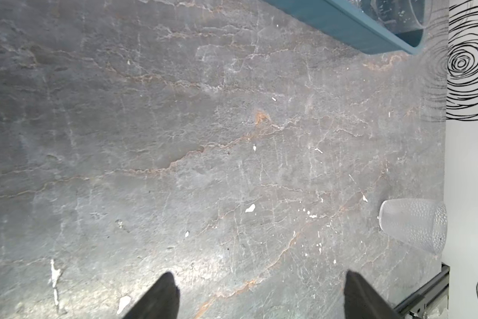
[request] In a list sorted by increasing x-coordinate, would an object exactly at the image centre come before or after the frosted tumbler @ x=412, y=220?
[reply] before
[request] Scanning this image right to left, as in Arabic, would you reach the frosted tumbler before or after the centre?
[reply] before
